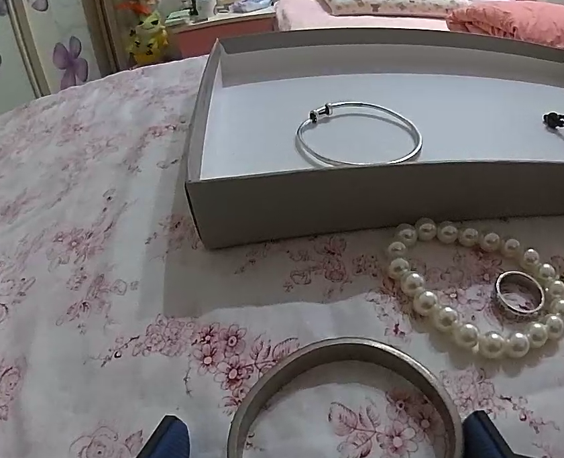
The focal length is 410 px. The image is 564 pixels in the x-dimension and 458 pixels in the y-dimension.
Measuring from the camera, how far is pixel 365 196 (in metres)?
0.157

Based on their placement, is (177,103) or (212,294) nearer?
(212,294)

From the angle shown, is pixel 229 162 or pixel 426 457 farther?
pixel 229 162

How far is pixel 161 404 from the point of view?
12.1cm

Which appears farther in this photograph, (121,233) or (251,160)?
(251,160)

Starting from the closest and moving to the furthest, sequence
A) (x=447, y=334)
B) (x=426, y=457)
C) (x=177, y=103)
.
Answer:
(x=426, y=457) → (x=447, y=334) → (x=177, y=103)

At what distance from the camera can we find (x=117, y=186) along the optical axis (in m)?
0.219

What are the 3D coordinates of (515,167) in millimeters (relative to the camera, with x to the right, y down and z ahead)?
(93, -29, 149)

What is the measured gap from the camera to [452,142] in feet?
0.732

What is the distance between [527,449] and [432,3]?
1922 mm

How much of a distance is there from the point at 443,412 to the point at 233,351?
0.071m

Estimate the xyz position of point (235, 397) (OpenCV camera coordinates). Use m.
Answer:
(-0.015, 0.052, 0.121)

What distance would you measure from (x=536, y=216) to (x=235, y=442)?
166 mm

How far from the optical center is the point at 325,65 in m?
0.310

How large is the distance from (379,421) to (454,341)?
4.0 centimetres

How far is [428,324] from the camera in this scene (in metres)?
0.136

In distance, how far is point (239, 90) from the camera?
0.294 metres

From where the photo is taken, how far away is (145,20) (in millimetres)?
1787

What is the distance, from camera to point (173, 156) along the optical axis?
9.25 inches

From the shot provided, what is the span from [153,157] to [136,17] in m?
1.991

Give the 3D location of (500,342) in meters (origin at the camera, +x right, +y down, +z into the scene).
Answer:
(0.072, 0.035, 0.119)

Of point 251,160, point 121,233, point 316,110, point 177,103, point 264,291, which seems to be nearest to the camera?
point 264,291
